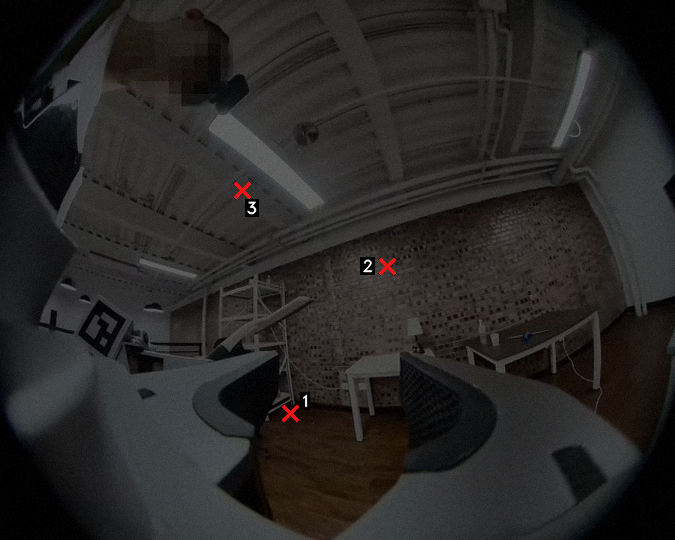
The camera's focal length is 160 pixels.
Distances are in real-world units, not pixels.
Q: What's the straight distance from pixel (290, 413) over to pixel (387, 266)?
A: 2.4 meters
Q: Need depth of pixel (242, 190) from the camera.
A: 1.6 meters
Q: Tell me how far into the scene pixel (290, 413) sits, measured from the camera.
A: 1.7 meters
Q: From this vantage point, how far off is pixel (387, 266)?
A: 2.0 meters
